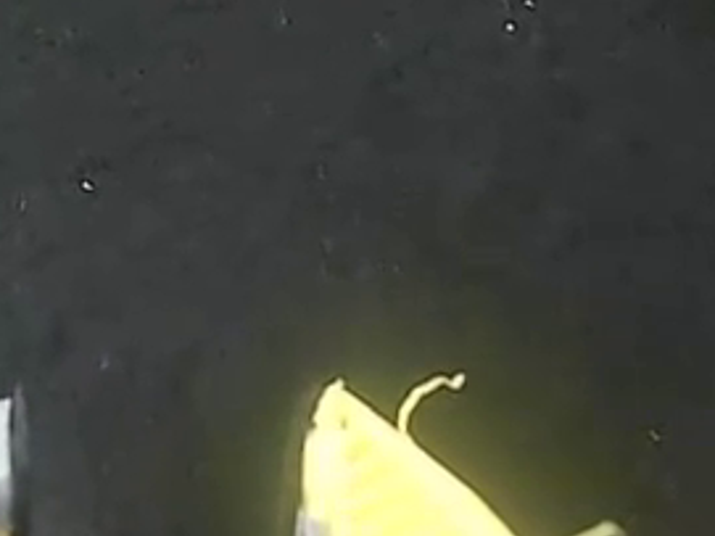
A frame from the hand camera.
- what depth is the surface at x=201, y=143 at
A. 43.0 cm B. 9.9 cm C. 20.7 cm
- C
- Find out if the surface at x=14, y=215 is farther than 40 cm from the camera
A. No B. Yes
- A
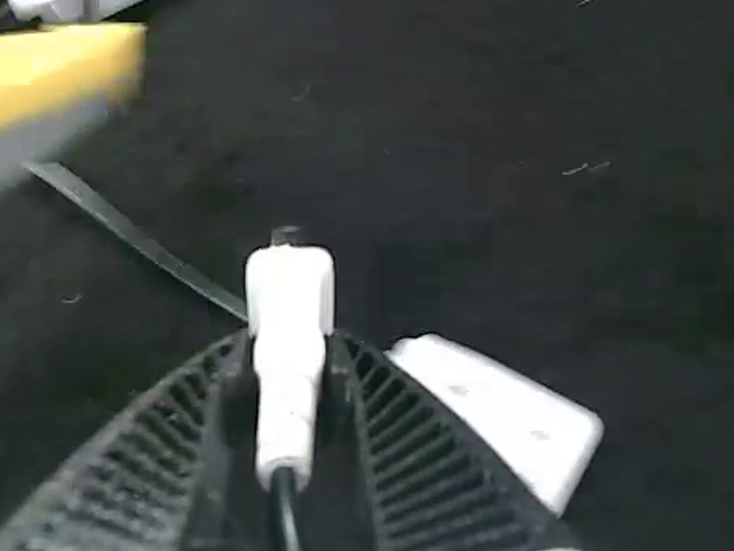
- what depth is the white plug at x=287, y=361 at
A. 24.5 cm B. 12.3 cm
- B
- Find out if the white socket block at x=497, y=415 is farther than 30 cm from the camera
A. No B. Yes
- A
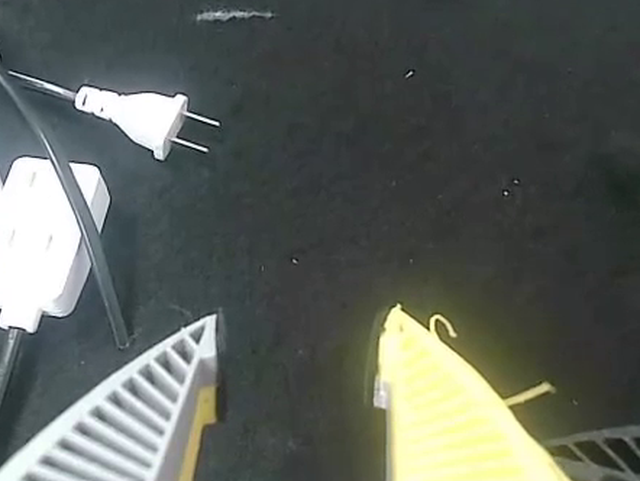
- what depth is the socket at x=36, y=241 at
A. 4.2 cm B. 1.9 cm C. 19.7 cm D. 9.1 cm
- C
- Find out if the surface at x=158, y=270 is farther than 37 cm from the camera
A. No B. Yes
- A
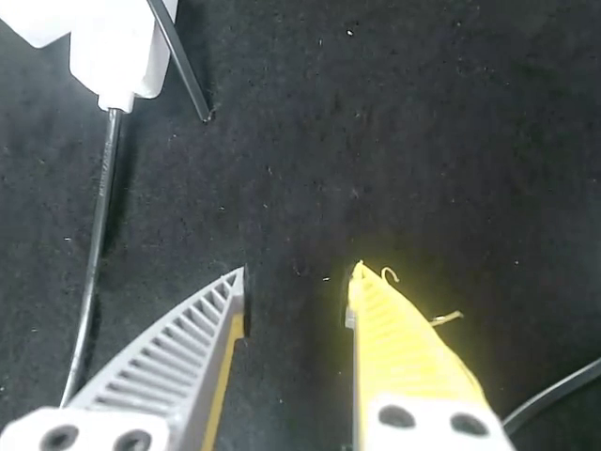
- what depth is the white socket block at x=113, y=56 at
A. 9.5 cm B. 14.5 cm
- B
- Find out if the surface at x=66, y=422 is farther than 10 cm from the camera
A. Yes B. No
- B
